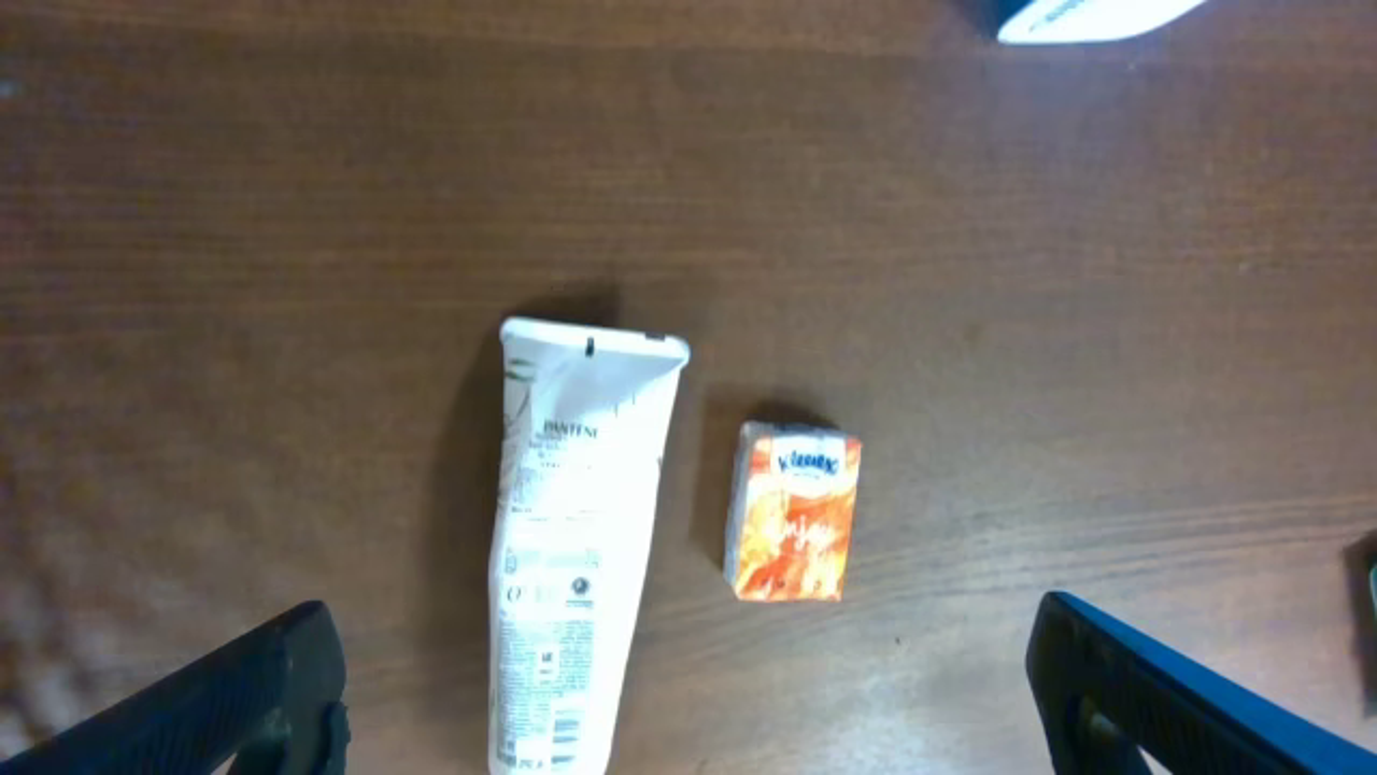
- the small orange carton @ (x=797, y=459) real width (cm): 5.4
